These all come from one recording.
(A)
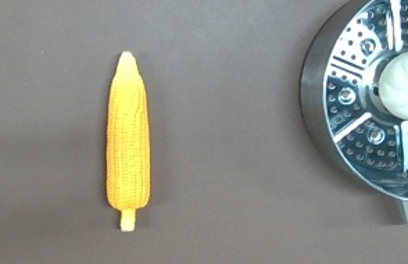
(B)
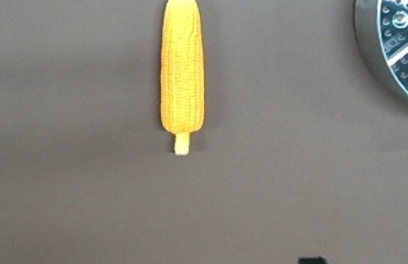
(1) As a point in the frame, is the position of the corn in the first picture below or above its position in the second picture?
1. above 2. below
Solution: 2
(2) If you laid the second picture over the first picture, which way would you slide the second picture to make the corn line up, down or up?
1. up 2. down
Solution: 2
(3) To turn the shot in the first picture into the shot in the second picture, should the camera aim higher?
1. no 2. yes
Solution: 1
